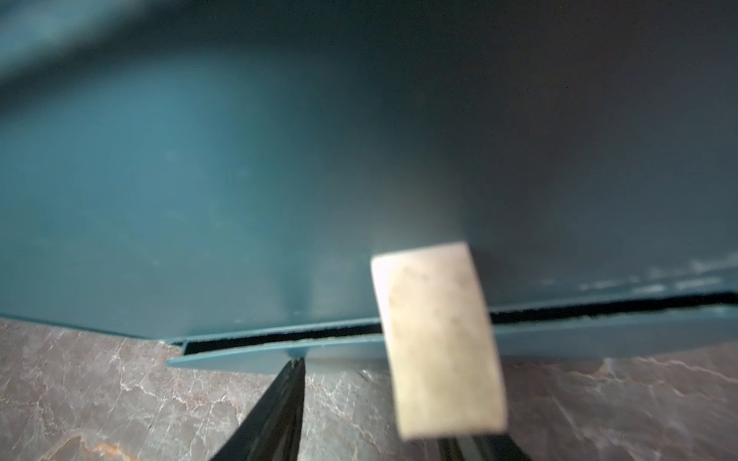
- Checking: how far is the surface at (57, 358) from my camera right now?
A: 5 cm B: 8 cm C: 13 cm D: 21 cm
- D
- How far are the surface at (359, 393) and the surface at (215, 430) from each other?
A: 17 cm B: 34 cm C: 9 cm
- C
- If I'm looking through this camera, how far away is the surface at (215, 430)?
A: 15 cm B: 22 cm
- A
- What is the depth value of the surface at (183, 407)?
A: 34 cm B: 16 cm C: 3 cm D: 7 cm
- B
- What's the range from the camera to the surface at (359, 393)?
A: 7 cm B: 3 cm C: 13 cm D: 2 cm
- C
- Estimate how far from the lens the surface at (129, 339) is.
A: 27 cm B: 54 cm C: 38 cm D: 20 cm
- D
